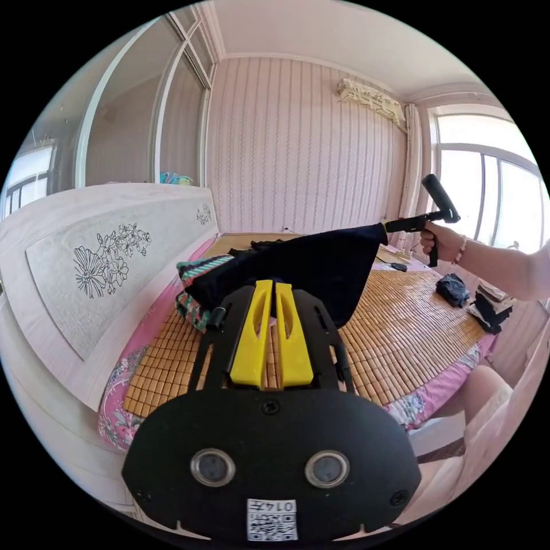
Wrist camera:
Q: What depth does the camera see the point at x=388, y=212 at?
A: 230.1 centimetres
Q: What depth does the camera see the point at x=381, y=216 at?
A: 232.8 centimetres
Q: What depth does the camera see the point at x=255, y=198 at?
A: 206.7 centimetres
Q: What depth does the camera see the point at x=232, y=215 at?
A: 214.6 centimetres
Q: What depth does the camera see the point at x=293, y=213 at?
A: 221.7 centimetres
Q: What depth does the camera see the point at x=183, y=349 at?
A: 52.9 centimetres
